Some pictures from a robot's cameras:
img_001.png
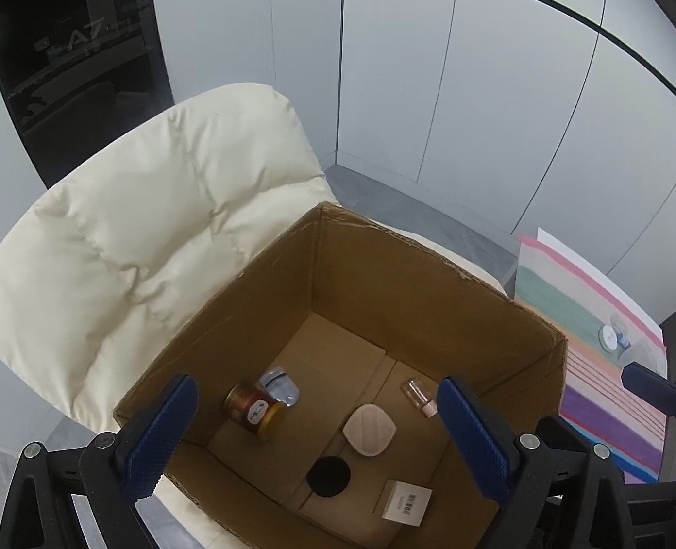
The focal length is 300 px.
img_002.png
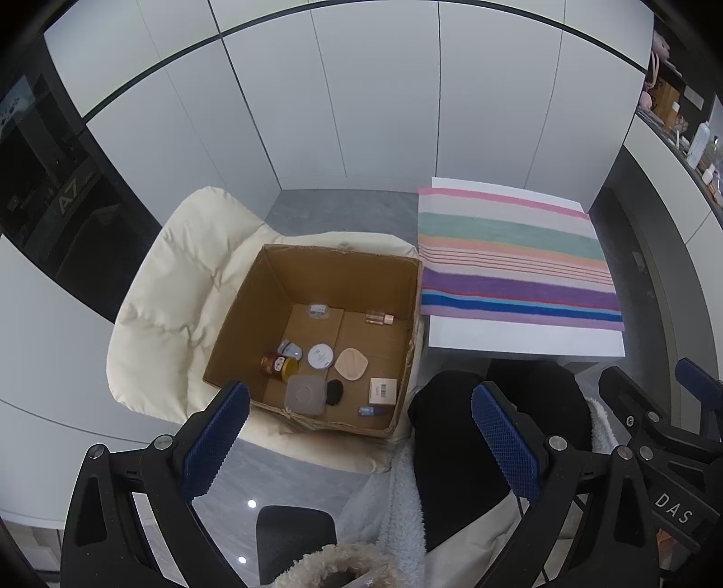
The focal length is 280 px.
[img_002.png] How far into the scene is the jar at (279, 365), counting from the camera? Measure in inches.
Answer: 21.3
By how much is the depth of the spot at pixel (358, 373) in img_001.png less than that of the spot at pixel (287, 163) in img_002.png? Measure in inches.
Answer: 37.6
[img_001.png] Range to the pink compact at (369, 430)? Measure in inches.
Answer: 13.5
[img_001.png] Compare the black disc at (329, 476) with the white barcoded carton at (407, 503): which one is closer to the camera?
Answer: white barcoded carton
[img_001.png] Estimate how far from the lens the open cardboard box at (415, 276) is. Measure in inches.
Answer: 11.8
